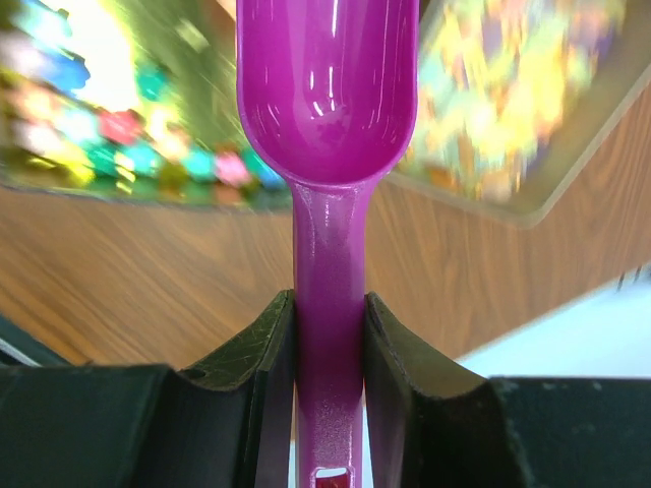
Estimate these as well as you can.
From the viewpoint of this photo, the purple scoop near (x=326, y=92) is 116 mm away.
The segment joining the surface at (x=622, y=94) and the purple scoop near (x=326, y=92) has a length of 300 mm.
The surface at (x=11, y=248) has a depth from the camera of 284 mm.
